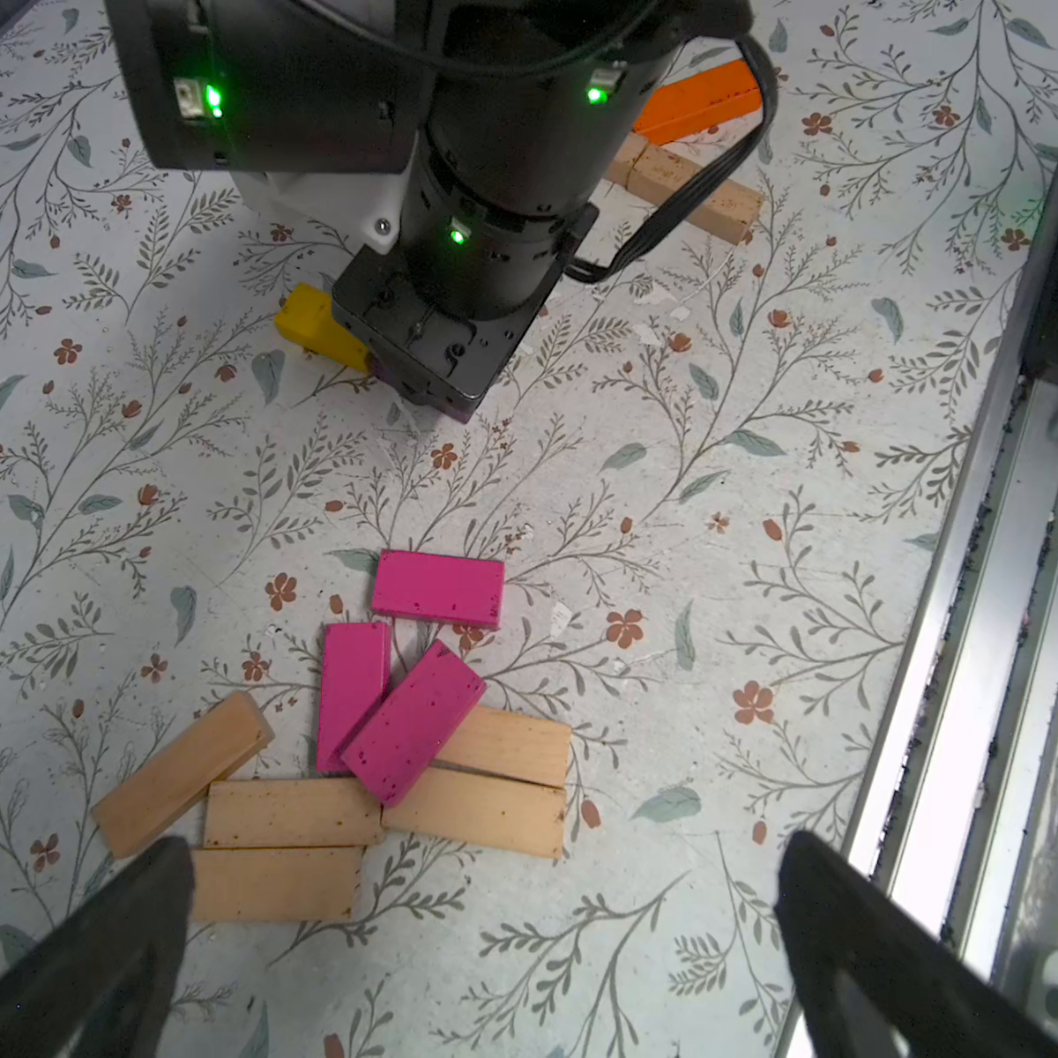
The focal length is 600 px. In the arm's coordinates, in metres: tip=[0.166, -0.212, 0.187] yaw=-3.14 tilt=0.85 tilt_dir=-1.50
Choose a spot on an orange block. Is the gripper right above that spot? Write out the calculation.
Orange block: pixel (697, 98)
Where the gripper would land: (508, 811)
Gap right in the picture ≈ 0.124 m
Gap up in the picture ≈ 0.375 m
Picture right, in the arm's axes = (cos(yaw), sin(yaw)) = (cos(-3.14), sin(-3.14)) = (-1.000, -0.002)
Picture up, in the arm's axes = (-sin(yaw), cos(yaw)) = (0.002, -1.000)
Move = gap right × picture right + gap up × picture up = 0.124 × (-1.000, -0.002) + 0.375 × (0.002, -1.000) = (-0.123, -0.375) m
Goal = tip + move = (0.166, -0.212) + (-0.123, -0.375) = (0.043, -0.587) m
Length of the move = √((-0.123)² + (-0.375)²) = 0.395 m
Lined up (within 0.02 m)? 0.395 ≥ 0.02, so no
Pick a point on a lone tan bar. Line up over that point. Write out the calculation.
Lone tan bar: pixel (730, 212)
Where the gripper would land: (508, 811)
Gap right in the picture ≈ 0.130 m
Gap up in the picture ≈ 0.290 m
Picture right, in the arm's axes = (cos(yaw), sin(yaw)) = (cos(-3.14), sin(-3.14)) = (-1.000, -0.002)
Picture up, in the arm's axes = (-sin(yaw), cos(yaw)) = (0.002, -1.000)
Move = gap right × picture right + gap up × picture up = 0.130 × (-1.000, -0.002) + 0.290 × (0.002, -1.000) = (-0.129, -0.290) m
Goal = tip + move = (0.166, -0.212) + (-0.129, -0.290) = (0.037, -0.502) m
Length of the move = √((-0.129)² + (-0.290)²) = 0.317 m
Lined up to begin with (within 0.02 m)? 0.317 ≥ 0.02, so no
